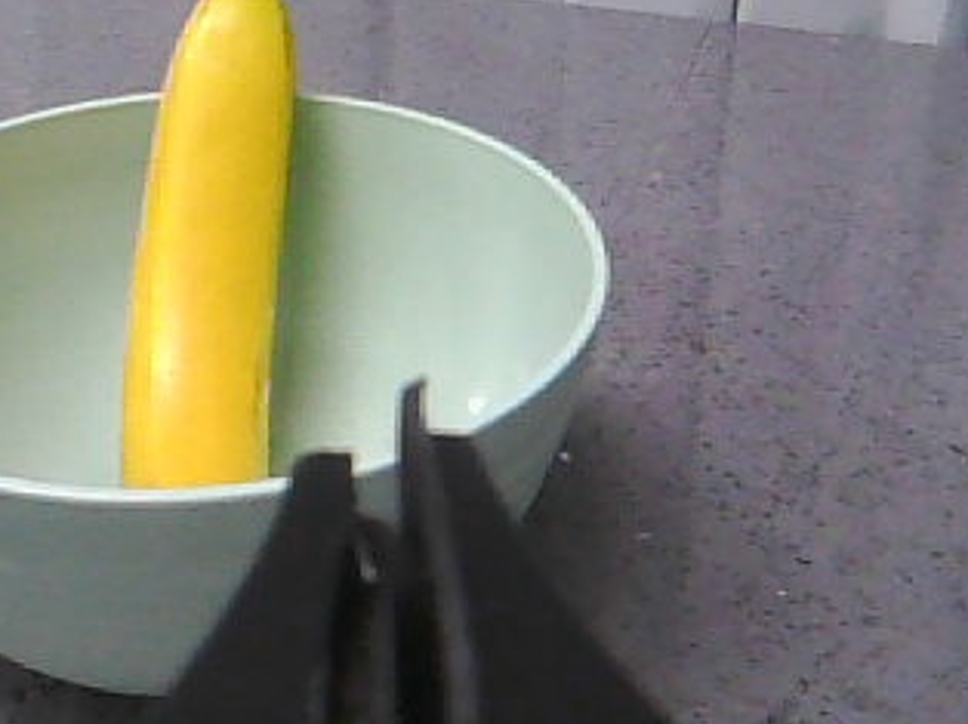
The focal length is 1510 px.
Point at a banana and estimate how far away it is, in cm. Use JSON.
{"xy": [217, 183], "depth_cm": 41.3}
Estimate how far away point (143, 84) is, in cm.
72.2
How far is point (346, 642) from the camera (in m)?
0.09
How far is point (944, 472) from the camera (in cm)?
45.0
